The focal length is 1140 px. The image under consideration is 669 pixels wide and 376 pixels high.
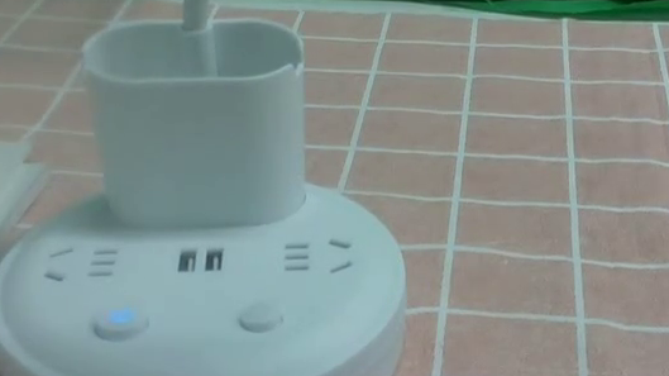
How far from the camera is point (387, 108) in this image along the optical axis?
1.738 ft

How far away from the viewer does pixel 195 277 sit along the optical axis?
1.201 ft

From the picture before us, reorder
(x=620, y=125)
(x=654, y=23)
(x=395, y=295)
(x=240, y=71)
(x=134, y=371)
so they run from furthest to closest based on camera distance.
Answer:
1. (x=654, y=23)
2. (x=620, y=125)
3. (x=240, y=71)
4. (x=395, y=295)
5. (x=134, y=371)

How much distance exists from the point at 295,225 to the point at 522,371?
0.300ft

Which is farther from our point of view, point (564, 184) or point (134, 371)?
point (564, 184)

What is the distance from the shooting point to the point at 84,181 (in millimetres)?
479

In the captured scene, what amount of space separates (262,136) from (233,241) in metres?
0.037

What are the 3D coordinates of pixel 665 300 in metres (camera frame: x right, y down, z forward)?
(0.118, 0.040, 0.401)

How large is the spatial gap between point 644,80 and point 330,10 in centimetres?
17.5

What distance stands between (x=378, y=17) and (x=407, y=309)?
0.260m

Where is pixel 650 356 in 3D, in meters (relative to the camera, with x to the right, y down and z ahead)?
(0.105, 0.056, 0.374)

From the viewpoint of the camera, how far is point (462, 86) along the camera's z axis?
550 millimetres

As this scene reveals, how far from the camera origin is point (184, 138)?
0.375m

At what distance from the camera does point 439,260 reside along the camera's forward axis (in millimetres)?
424

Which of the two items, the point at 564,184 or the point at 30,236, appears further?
the point at 564,184

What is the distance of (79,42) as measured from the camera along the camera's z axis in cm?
59.4

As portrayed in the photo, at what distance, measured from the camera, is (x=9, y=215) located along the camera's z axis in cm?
45.2

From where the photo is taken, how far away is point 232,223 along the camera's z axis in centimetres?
39.2

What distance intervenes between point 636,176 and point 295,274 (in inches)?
7.00

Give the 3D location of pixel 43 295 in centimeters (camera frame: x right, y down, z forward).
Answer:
(-9.0, 3.4, 36.1)

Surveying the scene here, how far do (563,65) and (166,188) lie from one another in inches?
10.15

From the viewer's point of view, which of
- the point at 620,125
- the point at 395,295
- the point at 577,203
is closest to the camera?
the point at 395,295
